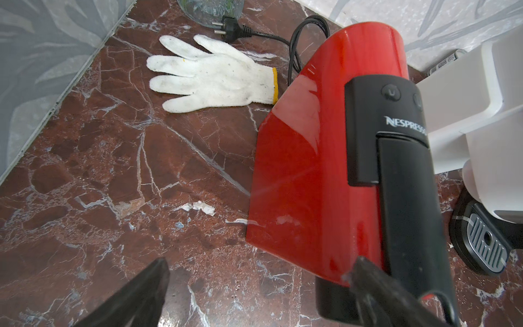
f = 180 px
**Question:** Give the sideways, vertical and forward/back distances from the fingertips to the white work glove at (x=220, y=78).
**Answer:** left: 6.6 centimeters, up: 6.6 centimeters and forward: 27.3 centimeters

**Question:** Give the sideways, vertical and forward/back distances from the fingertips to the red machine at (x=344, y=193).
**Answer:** right: 5.2 centimeters, up: 2.0 centimeters and forward: 3.2 centimeters

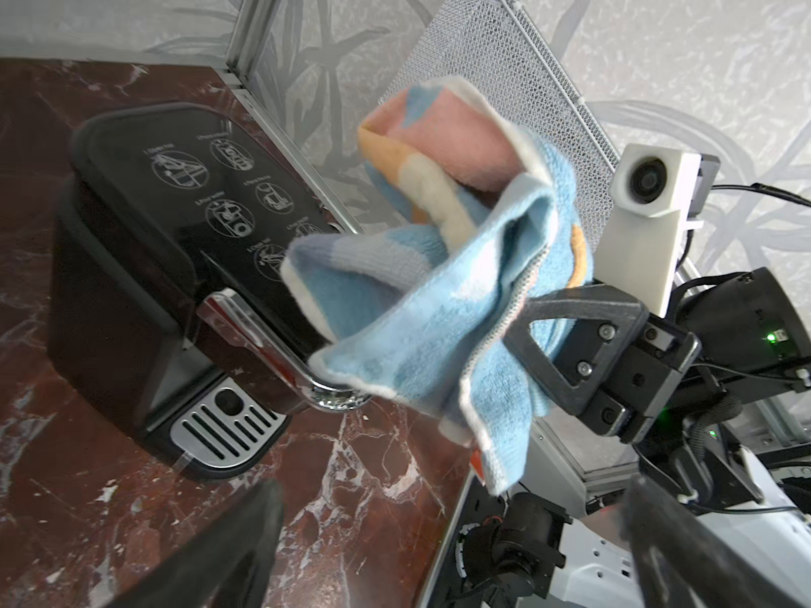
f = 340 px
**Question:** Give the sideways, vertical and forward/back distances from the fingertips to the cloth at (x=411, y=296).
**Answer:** left: 1.2 centimeters, up: 4.5 centimeters and forward: 2.5 centimeters

